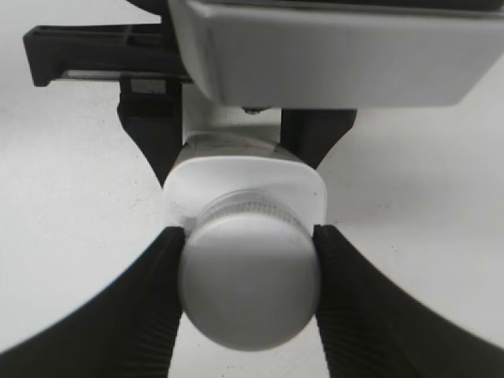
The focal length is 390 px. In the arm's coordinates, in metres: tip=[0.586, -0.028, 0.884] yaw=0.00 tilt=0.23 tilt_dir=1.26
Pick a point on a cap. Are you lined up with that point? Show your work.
Cap: at (250, 290)
Going straight down, the gripper lands at: (250, 256)
Gap right in the image ~ -0.002 m
Gap up in the image ~ 0.002 m
Image right, in the arm's axes = (cos(yaw), sin(yaw)) = (cos(0.00), sin(0.00)) = (1.000, 0.000)
Image up, in the arm's axes = (-sin(yaw), cos(yaw)) = (0.000, 1.000)
Move = gap right * image right + gap up * image up = -0.002 * (1.000, 0.000) + 0.002 * (0.000, 1.000) = (-0.002, 0.002) m
Target = tip + move = (0.586, -0.028) + (-0.002, 0.002) = (0.584, -0.026) m
Length of the move = sqrt((-0.002)**2 + 0.002**2) = 0.003 m
Lined up (within 0.02 m)? 0.003 < 0.02, so yes
